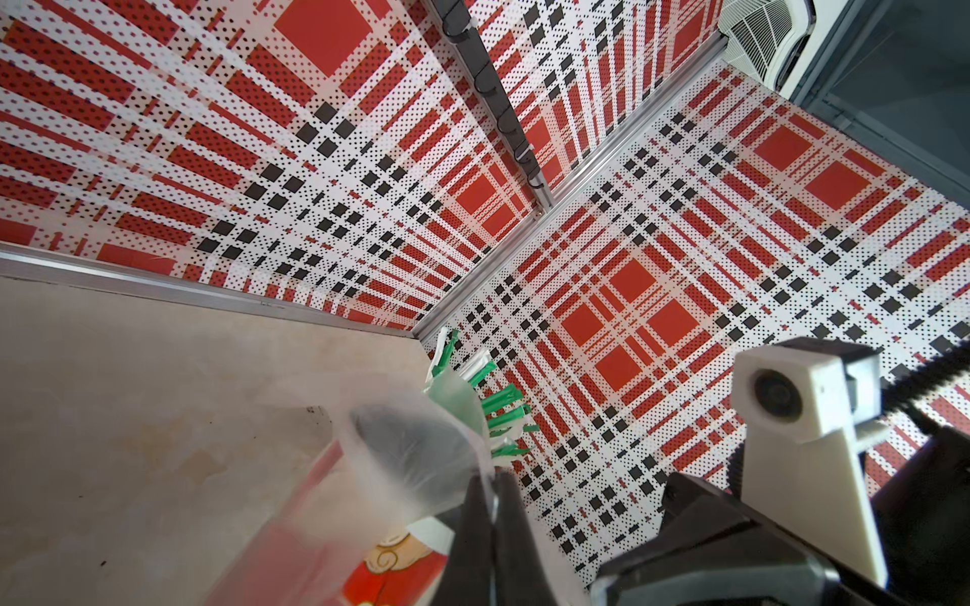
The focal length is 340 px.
Question: How far is it, along the gripper's heading, from the fingertips to the green straw at (490, 367), in centimeters?
Answer: 33.9 cm

